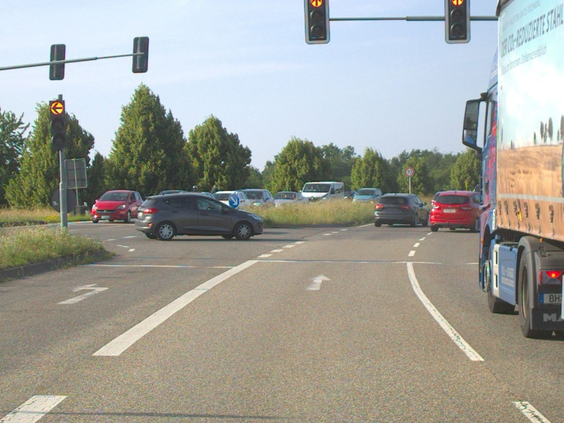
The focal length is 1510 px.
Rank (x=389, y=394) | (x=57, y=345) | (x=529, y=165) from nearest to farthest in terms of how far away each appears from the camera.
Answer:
(x=389, y=394) → (x=57, y=345) → (x=529, y=165)

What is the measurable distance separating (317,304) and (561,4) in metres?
7.29

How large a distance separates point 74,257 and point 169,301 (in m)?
10.3

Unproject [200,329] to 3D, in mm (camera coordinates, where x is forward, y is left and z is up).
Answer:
(17198, 930, -1328)

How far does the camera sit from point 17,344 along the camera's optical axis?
15.1 metres

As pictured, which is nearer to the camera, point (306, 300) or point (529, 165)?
point (529, 165)

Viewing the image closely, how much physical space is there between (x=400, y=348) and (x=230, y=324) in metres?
3.19

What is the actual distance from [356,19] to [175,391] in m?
29.1

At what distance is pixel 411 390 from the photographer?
11.9 m

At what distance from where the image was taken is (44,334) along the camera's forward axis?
16.2 m

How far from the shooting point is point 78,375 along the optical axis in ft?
41.3

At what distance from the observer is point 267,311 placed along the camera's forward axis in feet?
64.6

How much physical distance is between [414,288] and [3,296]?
6604 millimetres

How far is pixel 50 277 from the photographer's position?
26804 millimetres

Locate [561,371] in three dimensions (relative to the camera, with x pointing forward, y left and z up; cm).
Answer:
(1345, -247, -141)

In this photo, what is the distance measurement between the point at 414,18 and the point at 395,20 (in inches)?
20.0

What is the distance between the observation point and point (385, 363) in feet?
45.6

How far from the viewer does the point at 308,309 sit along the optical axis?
66.1 ft

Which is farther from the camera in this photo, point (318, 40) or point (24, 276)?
point (318, 40)

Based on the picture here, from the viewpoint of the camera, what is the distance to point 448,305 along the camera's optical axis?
21.1m

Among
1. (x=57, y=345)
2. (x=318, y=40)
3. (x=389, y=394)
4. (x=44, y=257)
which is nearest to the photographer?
(x=389, y=394)

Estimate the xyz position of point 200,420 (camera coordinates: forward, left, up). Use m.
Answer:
(10.24, 0.56, -1.40)

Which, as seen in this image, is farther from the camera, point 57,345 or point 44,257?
point 44,257
